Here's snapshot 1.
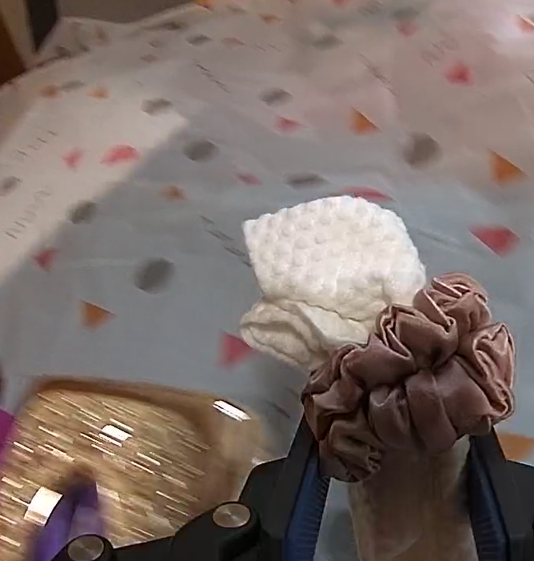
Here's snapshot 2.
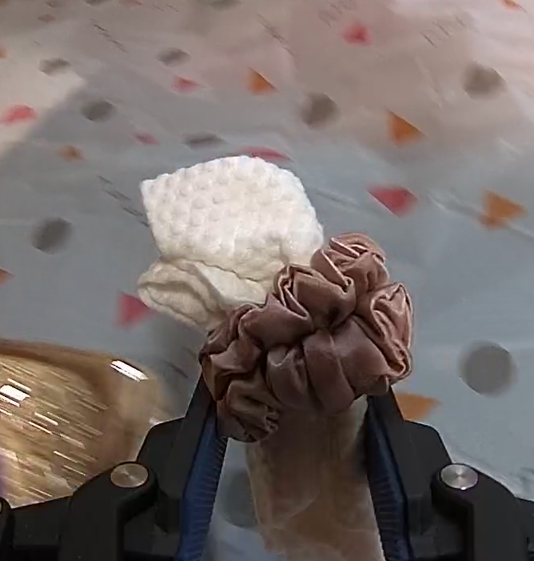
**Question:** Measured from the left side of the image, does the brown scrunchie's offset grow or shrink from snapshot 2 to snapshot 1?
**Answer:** grow

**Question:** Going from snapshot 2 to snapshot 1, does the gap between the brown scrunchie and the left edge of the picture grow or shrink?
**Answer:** grow

